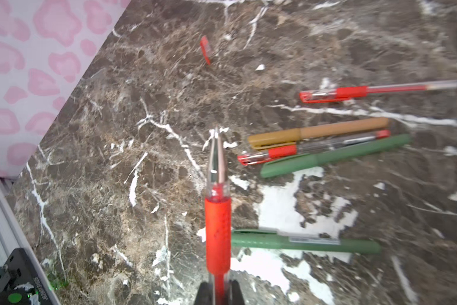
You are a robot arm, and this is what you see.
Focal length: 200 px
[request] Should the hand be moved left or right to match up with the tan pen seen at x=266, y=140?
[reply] right
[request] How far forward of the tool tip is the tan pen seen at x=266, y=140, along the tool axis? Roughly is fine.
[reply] approximately 16 cm
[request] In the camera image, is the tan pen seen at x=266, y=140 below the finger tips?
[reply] no
